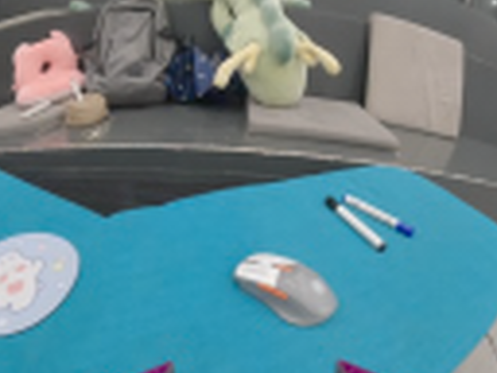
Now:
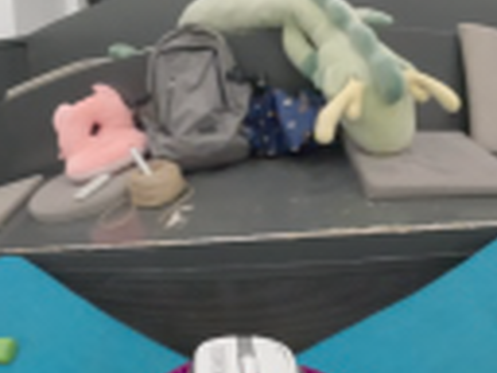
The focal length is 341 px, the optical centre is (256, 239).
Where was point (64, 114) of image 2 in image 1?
[22, 52]
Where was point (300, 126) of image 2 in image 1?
[208, 77]
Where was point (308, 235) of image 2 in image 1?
[191, 148]
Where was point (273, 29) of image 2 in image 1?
[206, 1]
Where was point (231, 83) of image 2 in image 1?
[160, 39]
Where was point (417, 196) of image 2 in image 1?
[290, 135]
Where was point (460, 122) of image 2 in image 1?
[358, 95]
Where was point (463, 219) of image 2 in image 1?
[324, 154]
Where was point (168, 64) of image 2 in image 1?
[114, 19]
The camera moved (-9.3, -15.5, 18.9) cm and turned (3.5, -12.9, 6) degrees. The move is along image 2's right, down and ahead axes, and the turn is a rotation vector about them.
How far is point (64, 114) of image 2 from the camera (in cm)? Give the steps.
Match in image 1: (22, 52)
Lens distortion: too large to triangulate
Depth: about 95.4 cm
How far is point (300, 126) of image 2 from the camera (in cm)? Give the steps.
Match in image 1: (208, 77)
Lens distortion: too large to triangulate
Depth: about 89.8 cm
